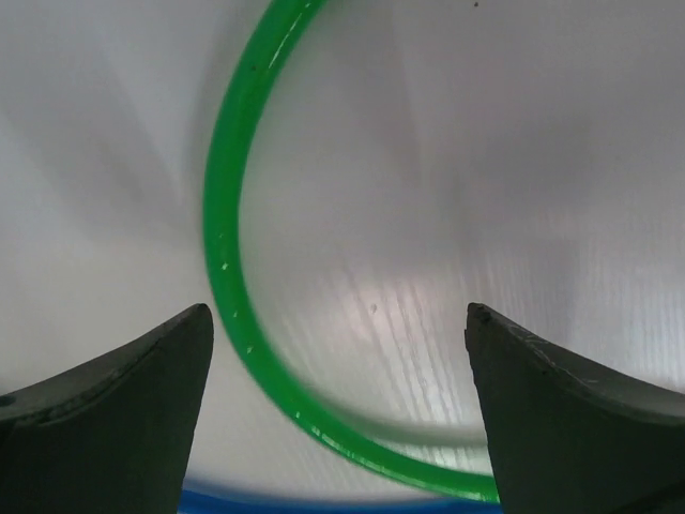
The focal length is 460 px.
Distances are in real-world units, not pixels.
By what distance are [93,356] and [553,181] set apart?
190 mm

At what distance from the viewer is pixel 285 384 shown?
0.647 feet

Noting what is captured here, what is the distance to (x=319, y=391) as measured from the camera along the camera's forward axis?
20.2 cm

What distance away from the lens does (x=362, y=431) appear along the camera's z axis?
0.216 m

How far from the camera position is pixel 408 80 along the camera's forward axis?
0.149m

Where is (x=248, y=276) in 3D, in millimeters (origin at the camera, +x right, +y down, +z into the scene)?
(-35, 7, 174)

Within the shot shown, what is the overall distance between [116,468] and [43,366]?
124 mm

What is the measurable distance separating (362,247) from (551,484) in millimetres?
104

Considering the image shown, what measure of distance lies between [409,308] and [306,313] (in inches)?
1.65

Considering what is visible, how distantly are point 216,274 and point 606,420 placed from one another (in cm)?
13.5

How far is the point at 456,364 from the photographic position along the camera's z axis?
0.204 metres

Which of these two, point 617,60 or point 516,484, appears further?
point 617,60

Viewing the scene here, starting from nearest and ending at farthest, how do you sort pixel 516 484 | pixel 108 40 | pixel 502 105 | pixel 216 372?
1. pixel 516 484
2. pixel 108 40
3. pixel 502 105
4. pixel 216 372

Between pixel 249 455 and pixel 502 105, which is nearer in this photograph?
pixel 502 105

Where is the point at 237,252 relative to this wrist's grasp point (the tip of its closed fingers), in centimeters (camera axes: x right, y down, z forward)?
(-3.7, -2.0, 1.9)

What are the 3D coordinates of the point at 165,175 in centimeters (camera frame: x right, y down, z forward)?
(-5.9, -2.7, 15.4)

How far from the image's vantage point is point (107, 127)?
0.477ft

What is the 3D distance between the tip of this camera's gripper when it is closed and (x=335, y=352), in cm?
5.0

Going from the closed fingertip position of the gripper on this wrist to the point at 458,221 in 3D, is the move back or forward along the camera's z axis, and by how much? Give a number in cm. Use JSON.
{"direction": "forward", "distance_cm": 2.4}

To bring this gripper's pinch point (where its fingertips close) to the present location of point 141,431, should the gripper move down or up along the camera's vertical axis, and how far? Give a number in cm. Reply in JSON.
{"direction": "down", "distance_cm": 1.8}

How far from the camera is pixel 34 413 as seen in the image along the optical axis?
0.214ft

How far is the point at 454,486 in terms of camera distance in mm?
233

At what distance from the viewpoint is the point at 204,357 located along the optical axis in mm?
139

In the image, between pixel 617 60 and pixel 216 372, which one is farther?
pixel 216 372

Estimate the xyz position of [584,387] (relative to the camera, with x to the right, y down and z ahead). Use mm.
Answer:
(43, 23, 81)

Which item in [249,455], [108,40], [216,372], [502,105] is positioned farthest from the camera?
[249,455]

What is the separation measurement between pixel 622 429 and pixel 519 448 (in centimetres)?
4.3
